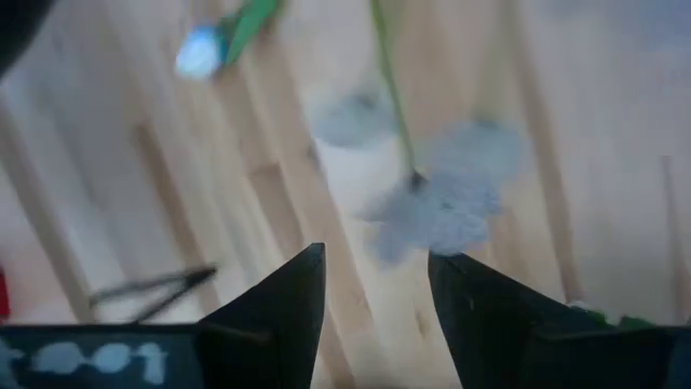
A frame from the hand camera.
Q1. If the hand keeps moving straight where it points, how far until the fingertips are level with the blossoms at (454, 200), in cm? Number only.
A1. 19.5

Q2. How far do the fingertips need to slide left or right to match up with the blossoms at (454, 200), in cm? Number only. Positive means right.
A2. +8.3

